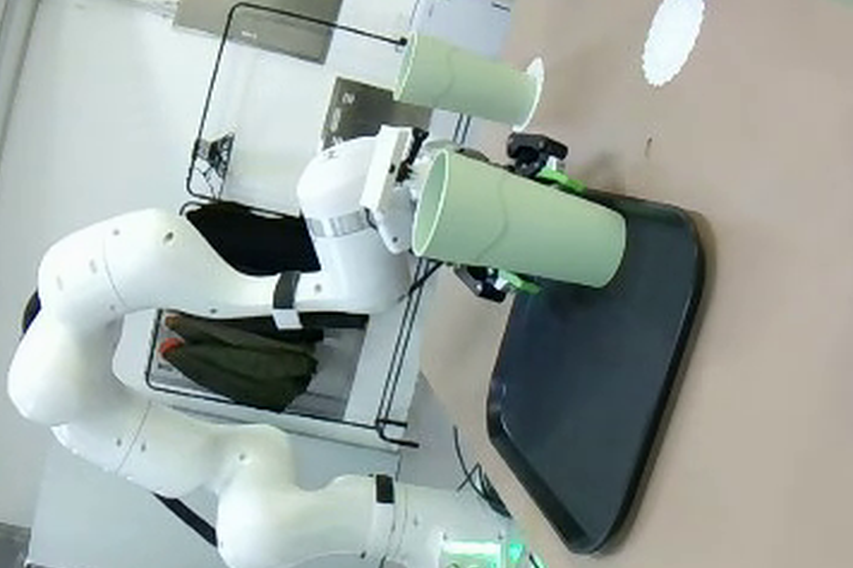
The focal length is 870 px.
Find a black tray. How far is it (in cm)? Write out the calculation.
Pixel: (590, 358)
Endpoints: (544, 511), (639, 200)
Size in pixels = sqrt((639 - 544)^2 + (511 - 200)^2) = 325 px
Real size: about 26.5 cm
Distance = focal length * real size / size in pixels = 870 * 26.5 / 325 = 70.9 cm
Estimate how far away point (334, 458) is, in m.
4.692
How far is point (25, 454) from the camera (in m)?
4.480
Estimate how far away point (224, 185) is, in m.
4.258
